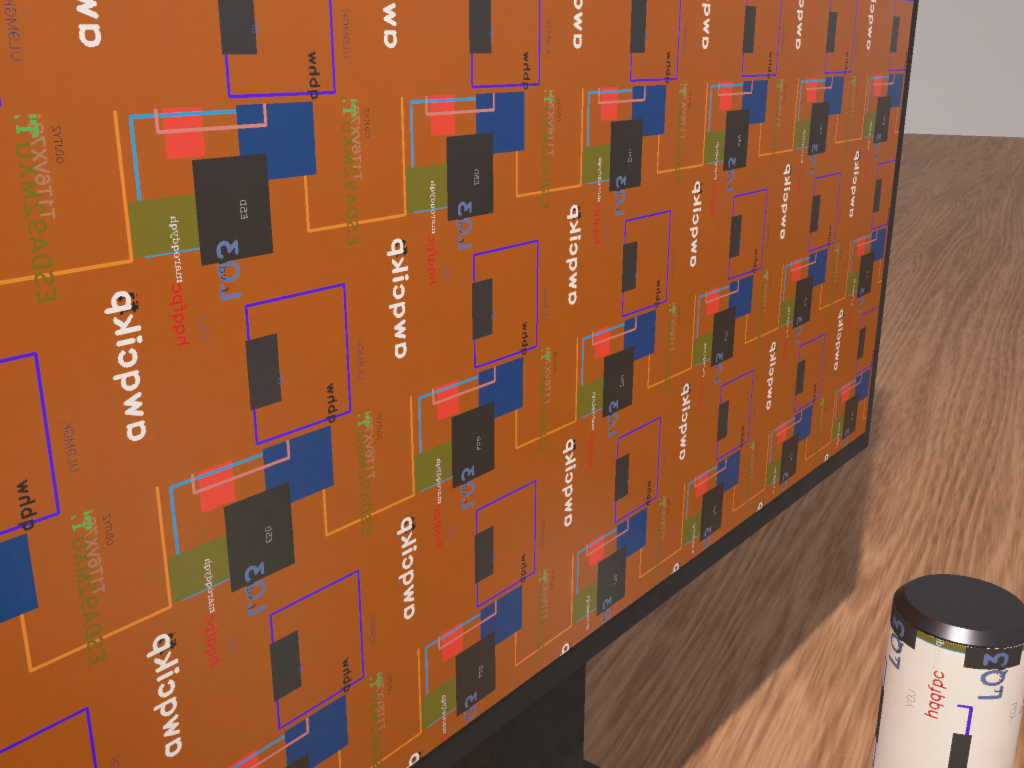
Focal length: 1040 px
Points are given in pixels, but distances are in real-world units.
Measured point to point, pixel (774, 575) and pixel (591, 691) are 19.1 centimeters apart.
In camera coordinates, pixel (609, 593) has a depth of 36.6 centimeters.
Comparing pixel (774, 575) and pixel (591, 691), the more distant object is pixel (774, 575).
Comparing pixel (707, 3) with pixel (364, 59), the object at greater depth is pixel (707, 3).
